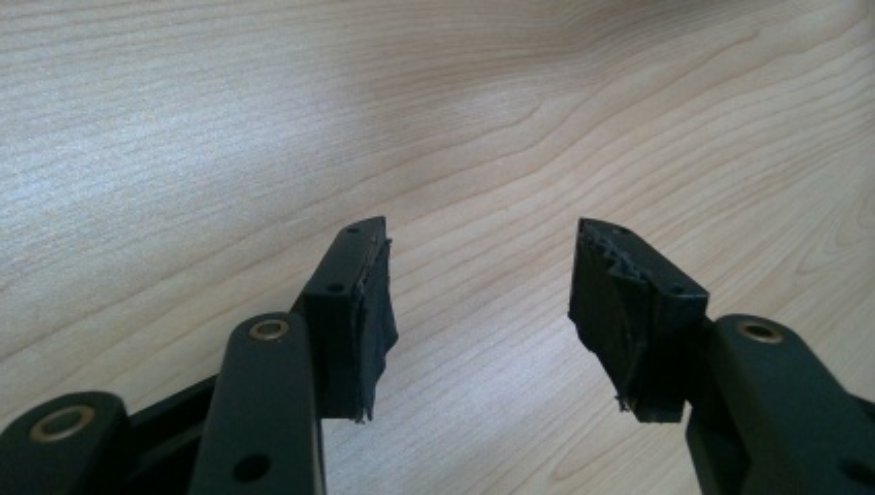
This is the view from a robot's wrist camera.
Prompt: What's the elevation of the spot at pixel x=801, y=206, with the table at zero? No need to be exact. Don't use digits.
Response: zero centimetres

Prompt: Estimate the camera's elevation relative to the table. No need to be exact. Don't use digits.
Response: thirteen centimetres

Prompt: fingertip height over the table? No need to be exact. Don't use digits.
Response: four centimetres

